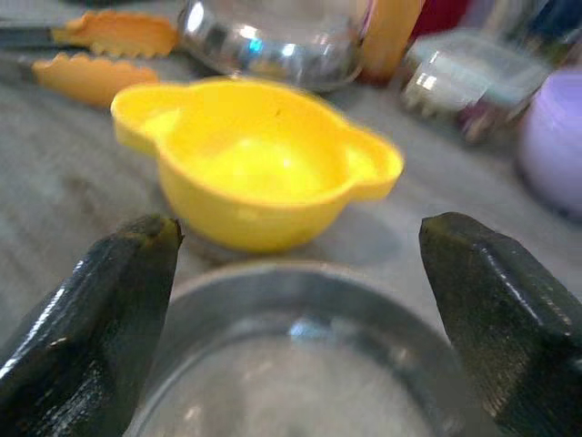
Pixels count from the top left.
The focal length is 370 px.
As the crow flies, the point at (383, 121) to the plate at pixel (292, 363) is 242 mm.
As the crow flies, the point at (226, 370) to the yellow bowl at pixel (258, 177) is 108 mm.
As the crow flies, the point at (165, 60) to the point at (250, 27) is 83 mm.
